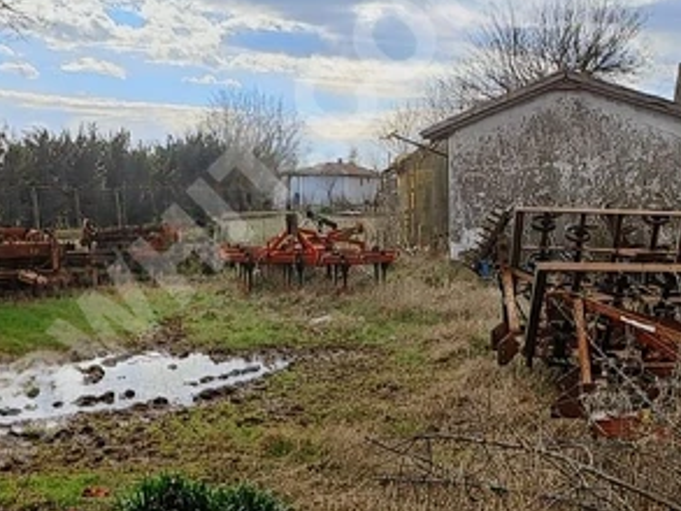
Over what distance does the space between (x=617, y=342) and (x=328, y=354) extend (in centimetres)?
391

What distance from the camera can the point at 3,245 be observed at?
14192 mm

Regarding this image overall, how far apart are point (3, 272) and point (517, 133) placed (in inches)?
390

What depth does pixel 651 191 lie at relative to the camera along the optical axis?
18600 millimetres

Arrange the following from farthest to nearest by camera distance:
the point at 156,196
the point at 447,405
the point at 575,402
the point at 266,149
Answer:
the point at 266,149 → the point at 156,196 → the point at 447,405 → the point at 575,402

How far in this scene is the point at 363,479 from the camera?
542 cm

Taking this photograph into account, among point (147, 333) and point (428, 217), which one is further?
point (428, 217)

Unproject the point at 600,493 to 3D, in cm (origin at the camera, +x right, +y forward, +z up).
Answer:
(92, 357, -85)

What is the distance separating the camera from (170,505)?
4254 millimetres

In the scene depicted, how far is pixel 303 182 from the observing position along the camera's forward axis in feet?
163

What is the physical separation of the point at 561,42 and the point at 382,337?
78.8 feet

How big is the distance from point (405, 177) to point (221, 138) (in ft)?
56.2

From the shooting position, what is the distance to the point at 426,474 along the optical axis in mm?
4421

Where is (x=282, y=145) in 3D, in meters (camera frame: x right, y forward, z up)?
(-2.99, 48.01, 5.63)

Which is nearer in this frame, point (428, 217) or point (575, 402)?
point (575, 402)

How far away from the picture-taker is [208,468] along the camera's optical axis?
19.8 feet

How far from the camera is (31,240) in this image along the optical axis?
49.4 ft

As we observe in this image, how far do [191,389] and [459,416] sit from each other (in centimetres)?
302

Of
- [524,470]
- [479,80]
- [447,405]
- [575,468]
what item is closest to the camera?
[575,468]

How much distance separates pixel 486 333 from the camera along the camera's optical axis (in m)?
10.6

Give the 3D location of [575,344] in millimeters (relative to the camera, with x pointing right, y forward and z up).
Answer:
(1836, 7793, -699)

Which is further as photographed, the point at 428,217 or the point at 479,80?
the point at 479,80

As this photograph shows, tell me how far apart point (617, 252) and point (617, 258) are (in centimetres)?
17
